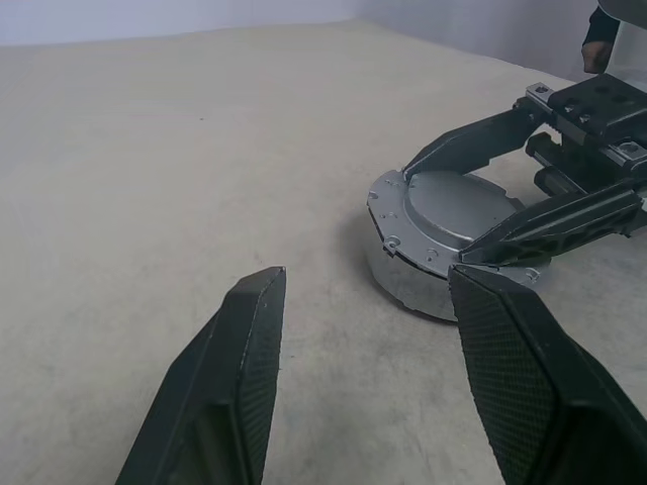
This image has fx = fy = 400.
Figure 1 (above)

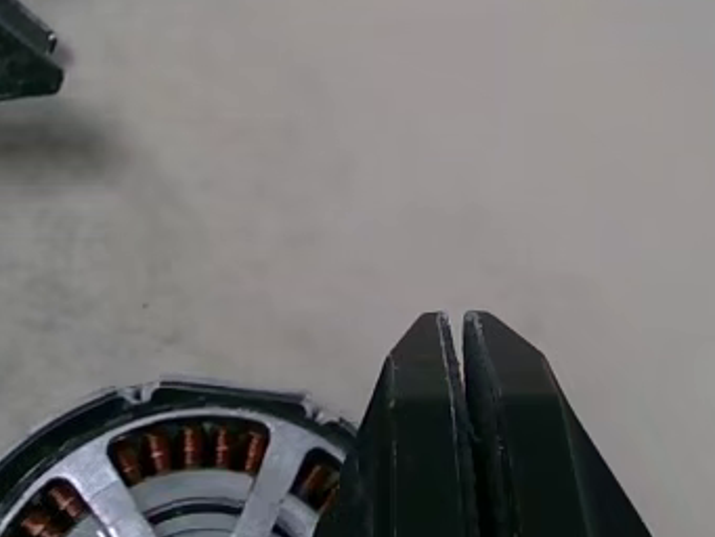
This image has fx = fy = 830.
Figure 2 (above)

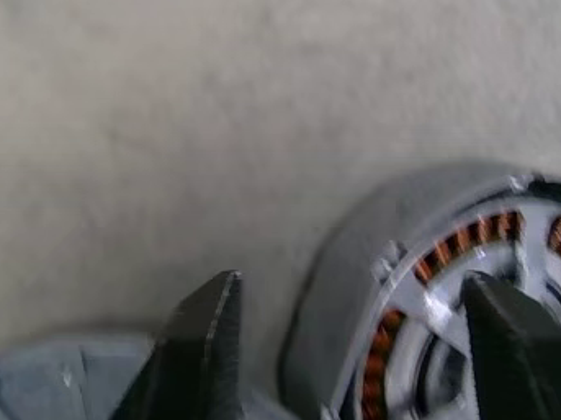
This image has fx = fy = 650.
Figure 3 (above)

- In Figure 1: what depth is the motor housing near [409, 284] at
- 174 mm.
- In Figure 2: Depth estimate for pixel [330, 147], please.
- 232 mm.
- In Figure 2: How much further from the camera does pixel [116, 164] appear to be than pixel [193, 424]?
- 54 mm.
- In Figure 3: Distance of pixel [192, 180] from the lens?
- 133 mm.
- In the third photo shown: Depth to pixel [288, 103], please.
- 138 mm.
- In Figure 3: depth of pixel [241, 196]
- 138 mm.
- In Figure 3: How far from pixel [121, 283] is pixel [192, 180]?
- 25 mm.
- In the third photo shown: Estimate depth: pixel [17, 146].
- 120 mm.
